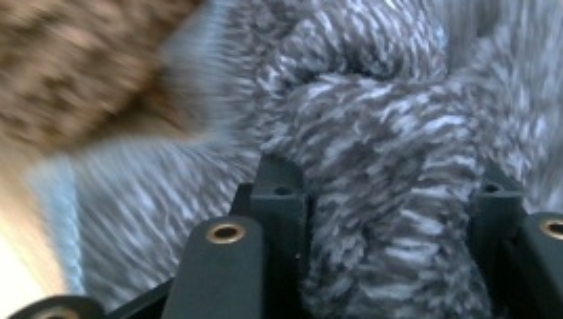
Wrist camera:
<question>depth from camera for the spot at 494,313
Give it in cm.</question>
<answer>7.1 centimetres</answer>
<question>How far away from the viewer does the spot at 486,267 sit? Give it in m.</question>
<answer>0.075 metres</answer>
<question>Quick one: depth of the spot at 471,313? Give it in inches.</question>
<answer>2.7 inches</answer>
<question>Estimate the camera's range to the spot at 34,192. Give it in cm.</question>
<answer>18.4 centimetres</answer>
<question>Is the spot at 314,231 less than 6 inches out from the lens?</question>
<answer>yes</answer>
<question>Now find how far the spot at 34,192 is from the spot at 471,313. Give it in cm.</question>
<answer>16.8 centimetres</answer>
